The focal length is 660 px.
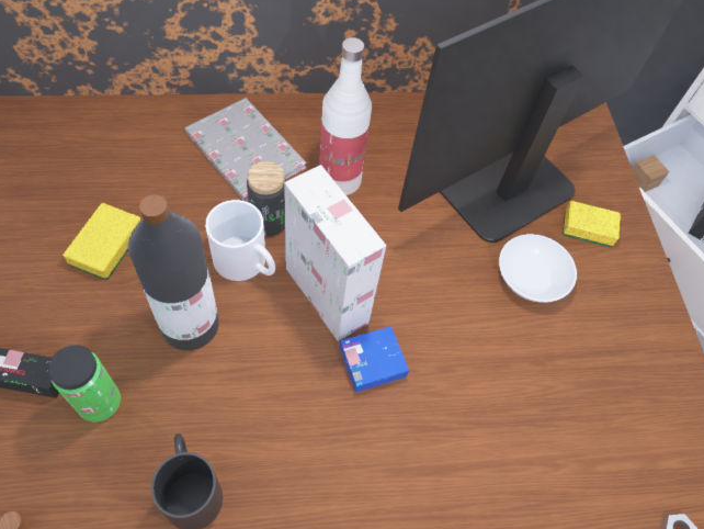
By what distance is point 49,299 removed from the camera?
1006 millimetres

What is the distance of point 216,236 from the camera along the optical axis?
3.433ft

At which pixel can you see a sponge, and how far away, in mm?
[591,224], 1119 mm

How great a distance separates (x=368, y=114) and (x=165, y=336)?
452 millimetres

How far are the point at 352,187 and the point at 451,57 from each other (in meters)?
0.416

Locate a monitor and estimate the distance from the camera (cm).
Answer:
(535, 83), 93.3 cm

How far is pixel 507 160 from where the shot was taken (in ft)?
3.956

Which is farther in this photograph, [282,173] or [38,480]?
[282,173]

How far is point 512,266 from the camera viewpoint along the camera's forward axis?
3.594 feet

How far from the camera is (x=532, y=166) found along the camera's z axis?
110.1cm

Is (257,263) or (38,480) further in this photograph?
(257,263)

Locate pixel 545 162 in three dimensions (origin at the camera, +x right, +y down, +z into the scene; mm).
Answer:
(357, -188, 1210)

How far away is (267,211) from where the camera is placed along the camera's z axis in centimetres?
102.6

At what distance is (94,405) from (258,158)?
50.6cm

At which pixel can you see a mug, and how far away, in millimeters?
[236,231], 1071 millimeters

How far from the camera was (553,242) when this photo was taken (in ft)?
3.573

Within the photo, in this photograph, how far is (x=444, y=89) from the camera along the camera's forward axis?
79.7 cm

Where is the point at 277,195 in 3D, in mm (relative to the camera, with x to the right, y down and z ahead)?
(-114, -105, 1003)

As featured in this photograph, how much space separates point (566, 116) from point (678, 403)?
19.12 inches

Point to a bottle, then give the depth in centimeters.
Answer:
(345, 121), 98.8 centimeters
